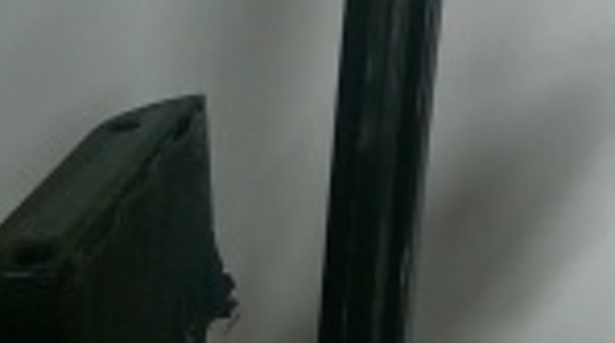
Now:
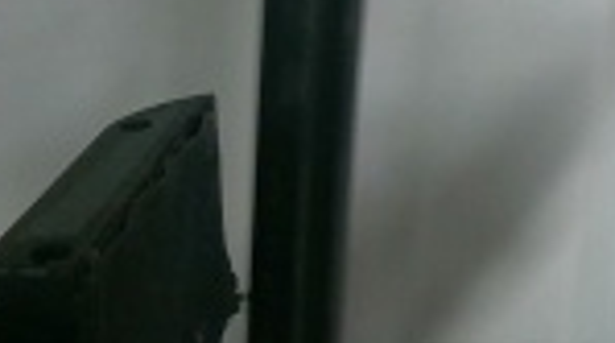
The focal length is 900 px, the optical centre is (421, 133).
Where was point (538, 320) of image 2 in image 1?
[587, 322]
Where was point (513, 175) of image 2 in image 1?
[564, 171]
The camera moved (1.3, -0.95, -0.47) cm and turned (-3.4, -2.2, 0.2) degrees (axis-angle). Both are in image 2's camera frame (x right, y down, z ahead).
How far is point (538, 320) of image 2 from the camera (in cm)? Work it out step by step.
Same point in image 1: (587, 322)
Lens distortion: small
Corrected for the turn = (587, 322) rotated by (3.4, 2.2, -0.2) degrees = (622, 267)
Shift in x = 622 − 538 = 84 px
Pixels from centre = 622 − 421 = 201 px
Depth = (focal length × move right − pixels from centre × move ahead) ÷ shift = (900 × 1.3 − 201 × (-0.47)) ÷ 84 = (1170 − (-94.47)) ÷ 84 = 1264.47 ÷ 84 = 15.1 cm
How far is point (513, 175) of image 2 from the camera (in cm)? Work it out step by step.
Same point in image 1: (564, 171)
Lens distortion: small
Corrected for the turn = (564, 171) rotated by (3.4, 2.2, -0.2) degrees = (600, 117)
Shift in x = 600 − 513 = 87 px
Pixels from centre = 600 − 421 = 179 px
Depth = (focal length × move right − pixels from centre × move ahead) ÷ shift = (900 × 1.3 − 179 × (-0.47)) ÷ 87 = (1170 − (-84.13)) ÷ 87 = 1254.13 ÷ 87 = 14.4 cm
